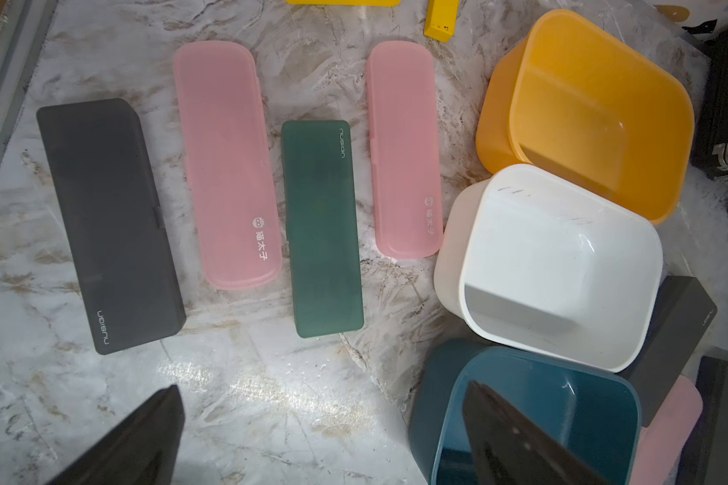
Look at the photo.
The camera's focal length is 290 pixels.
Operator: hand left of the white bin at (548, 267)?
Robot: Yep.
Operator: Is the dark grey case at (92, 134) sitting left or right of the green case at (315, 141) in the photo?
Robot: Left.
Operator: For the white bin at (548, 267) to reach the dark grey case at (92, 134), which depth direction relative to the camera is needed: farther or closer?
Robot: Closer.
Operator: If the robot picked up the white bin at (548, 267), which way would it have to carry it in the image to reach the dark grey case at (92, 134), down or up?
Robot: Up.
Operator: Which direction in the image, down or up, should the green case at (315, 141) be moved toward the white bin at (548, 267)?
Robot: Down.
